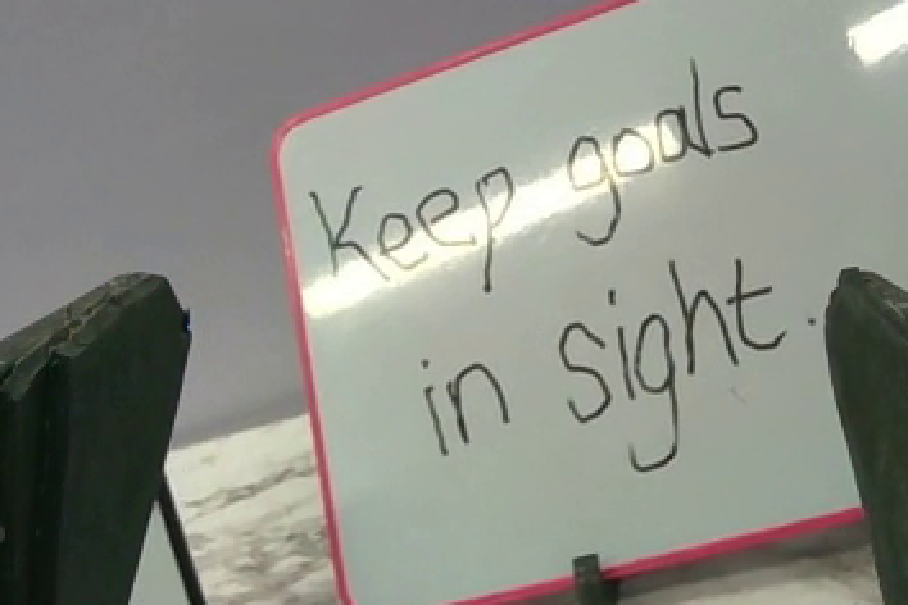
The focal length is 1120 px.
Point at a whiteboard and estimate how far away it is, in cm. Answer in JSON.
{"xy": [583, 211], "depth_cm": 60.7}
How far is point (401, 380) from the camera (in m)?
0.62
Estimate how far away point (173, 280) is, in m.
0.82
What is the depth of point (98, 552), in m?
0.12
